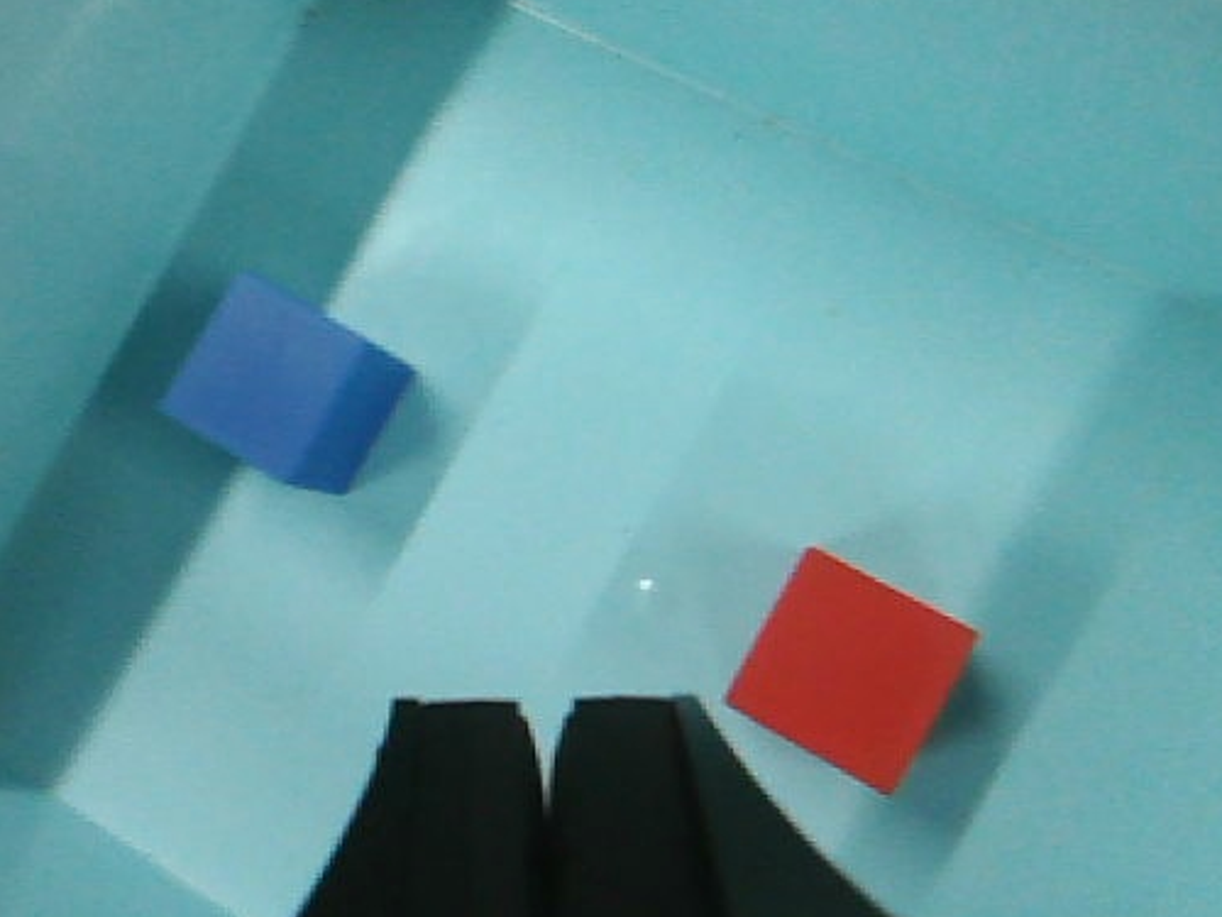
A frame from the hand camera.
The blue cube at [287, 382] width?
48 mm

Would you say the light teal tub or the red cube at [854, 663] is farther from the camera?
the light teal tub

